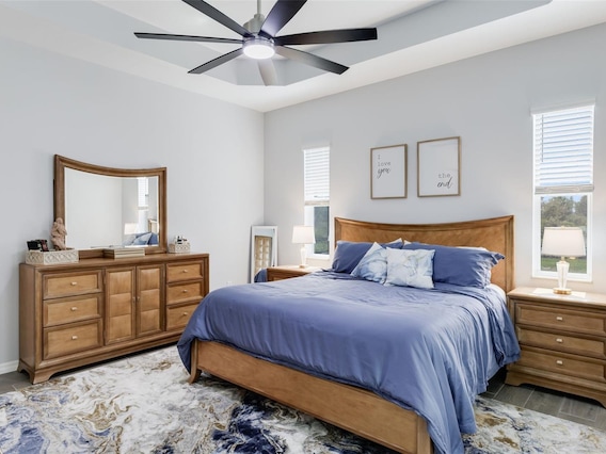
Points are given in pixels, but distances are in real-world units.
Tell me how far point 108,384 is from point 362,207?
122 inches

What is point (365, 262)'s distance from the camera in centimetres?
363

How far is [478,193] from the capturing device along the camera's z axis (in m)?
3.75

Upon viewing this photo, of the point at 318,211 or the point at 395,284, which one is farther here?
the point at 318,211

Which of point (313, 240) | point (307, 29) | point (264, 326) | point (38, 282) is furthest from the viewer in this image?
point (313, 240)

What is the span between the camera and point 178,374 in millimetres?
3281

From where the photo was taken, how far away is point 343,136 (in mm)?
4810

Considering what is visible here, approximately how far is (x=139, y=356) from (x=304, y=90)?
11.3 ft

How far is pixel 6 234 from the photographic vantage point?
335 centimetres

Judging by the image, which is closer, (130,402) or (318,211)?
(130,402)

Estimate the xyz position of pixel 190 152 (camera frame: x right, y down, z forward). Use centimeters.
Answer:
(-139, -91, 479)

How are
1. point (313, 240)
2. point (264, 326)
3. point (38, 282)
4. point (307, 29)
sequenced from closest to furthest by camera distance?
point (264, 326) < point (38, 282) < point (307, 29) < point (313, 240)

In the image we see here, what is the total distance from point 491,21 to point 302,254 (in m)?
3.03

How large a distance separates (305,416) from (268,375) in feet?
1.19

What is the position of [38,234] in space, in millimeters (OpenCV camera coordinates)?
(-2391, 73, 3523)

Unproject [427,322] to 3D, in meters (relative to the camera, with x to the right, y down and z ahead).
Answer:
(0.67, 0.52, 2.10)

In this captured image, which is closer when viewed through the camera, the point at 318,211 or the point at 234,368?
the point at 234,368

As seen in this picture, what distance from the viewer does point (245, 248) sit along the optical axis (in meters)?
5.49

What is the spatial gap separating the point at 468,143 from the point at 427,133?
455mm

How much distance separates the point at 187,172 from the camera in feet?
15.6

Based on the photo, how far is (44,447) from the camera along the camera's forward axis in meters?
2.24

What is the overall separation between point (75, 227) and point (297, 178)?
108 inches

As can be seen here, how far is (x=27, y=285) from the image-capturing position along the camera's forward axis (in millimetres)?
3257
